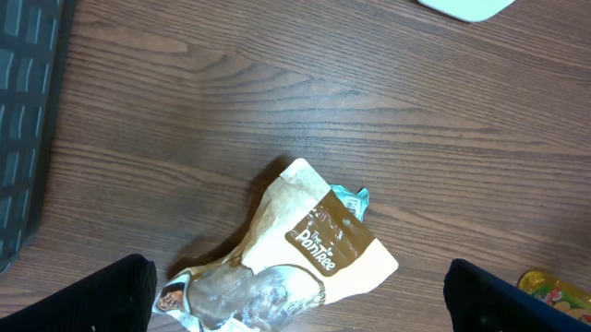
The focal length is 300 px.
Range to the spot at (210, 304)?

That's 11.7in.

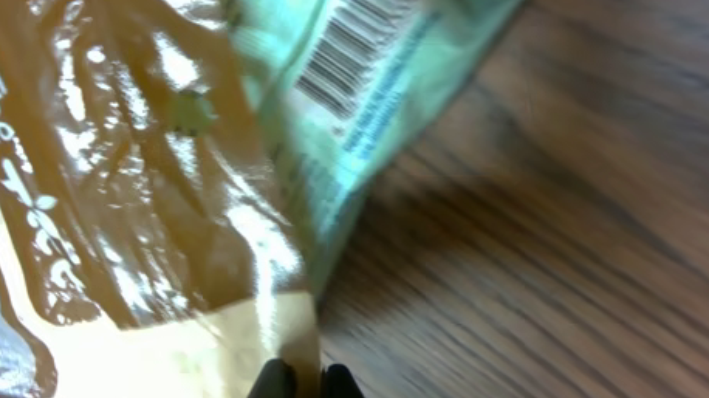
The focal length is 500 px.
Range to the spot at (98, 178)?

That's 4.1in.

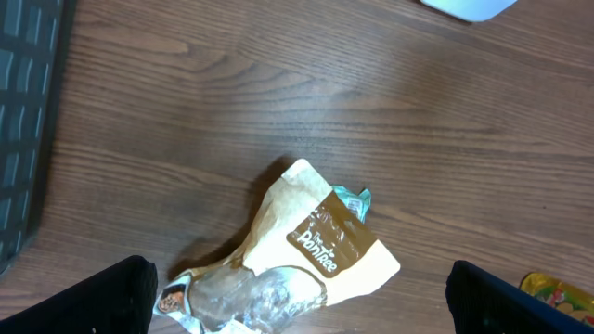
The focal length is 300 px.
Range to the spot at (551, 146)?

That's 14.9in.

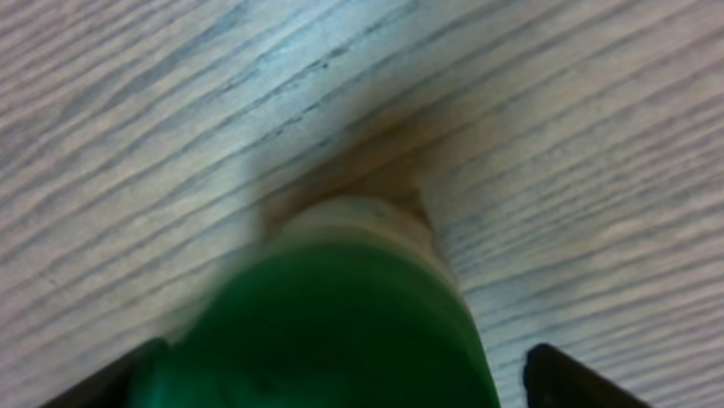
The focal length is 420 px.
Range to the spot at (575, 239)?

That's 5.9in.

